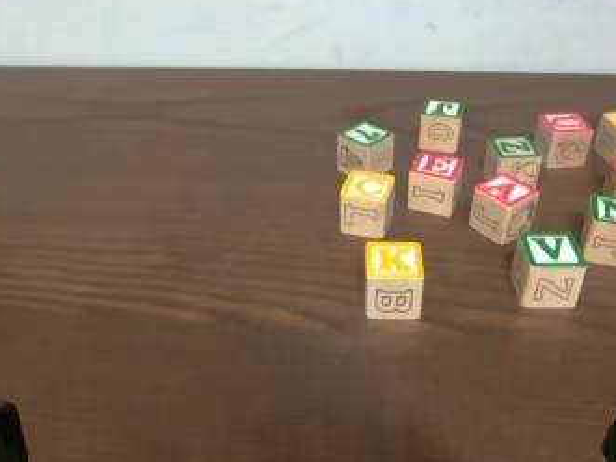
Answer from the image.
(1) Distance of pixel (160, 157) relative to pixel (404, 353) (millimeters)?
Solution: Estimated: 265mm.
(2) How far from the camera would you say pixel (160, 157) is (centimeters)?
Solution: Looks like 47.9cm.
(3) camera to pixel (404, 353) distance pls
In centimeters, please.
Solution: 31.1cm.
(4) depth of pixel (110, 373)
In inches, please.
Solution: 12.1in or so.
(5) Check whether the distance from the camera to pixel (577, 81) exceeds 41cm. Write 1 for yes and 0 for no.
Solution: 1
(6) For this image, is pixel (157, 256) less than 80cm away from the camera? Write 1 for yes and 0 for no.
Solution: 1
